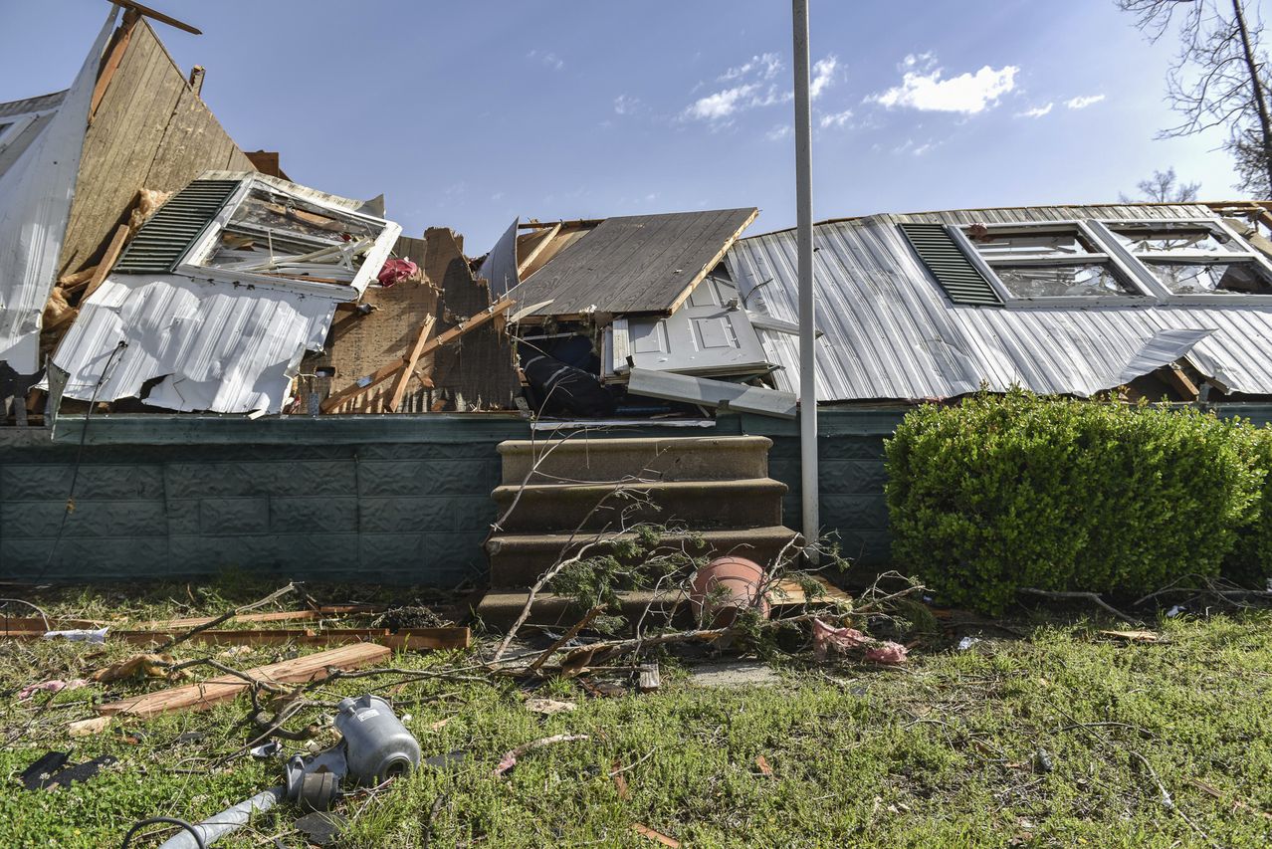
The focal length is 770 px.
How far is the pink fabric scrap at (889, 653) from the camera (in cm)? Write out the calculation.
Endpoints: (865, 653), (908, 653)
Real size ≈ 26.4 cm
Apparent size = 908 − 865 = 43 px
Depth = focal length × real size / apparent size = 770 × 26.4 / 43 = 472.7 cm
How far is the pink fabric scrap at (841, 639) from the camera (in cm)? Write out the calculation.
Endpoints: (812, 625), (870, 641)
Real size ≈ 37.7 cm
Apparent size = √((870 − 812)² + (641 − 625)²) = 60 px
Depth = focal length × real size / apparent size = 770 × 37.7 / 60 = 483.8 cm
